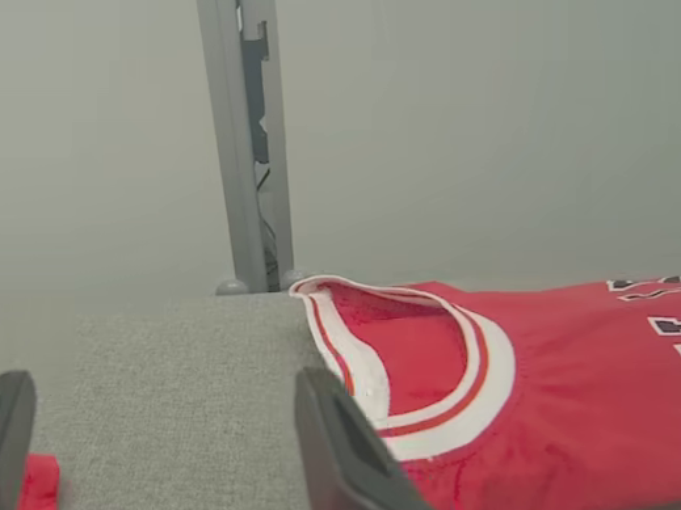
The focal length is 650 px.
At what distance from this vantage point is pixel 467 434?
251 millimetres

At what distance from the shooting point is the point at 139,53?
61.7 centimetres

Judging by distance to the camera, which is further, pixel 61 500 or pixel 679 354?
pixel 679 354

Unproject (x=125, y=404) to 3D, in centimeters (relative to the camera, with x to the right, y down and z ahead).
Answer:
(-10.5, 7.6, 31.0)

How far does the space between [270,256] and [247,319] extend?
1.125 ft

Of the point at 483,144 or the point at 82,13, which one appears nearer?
the point at 82,13

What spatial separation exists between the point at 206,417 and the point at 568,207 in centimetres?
53.0

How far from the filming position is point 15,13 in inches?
23.01

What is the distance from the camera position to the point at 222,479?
0.857ft

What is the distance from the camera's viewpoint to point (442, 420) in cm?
25.4

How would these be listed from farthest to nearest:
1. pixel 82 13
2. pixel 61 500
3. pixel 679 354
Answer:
pixel 82 13 > pixel 679 354 > pixel 61 500

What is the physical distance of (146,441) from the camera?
11.15 inches

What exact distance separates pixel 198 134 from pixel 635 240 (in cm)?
45.4

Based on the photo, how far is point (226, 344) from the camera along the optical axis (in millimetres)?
368

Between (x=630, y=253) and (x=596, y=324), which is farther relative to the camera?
(x=630, y=253)

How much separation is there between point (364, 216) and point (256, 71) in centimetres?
19.1

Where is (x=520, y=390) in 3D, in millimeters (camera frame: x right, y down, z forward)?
(67, 52, 276)

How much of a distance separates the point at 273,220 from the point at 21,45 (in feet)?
1.048

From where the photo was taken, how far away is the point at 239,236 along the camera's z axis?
0.716 m

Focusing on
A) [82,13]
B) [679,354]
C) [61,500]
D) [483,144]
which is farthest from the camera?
[483,144]

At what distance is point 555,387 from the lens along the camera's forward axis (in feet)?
0.917

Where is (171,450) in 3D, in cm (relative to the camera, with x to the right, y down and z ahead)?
(-7.3, 8.7, 27.8)

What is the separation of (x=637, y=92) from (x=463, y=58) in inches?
6.25
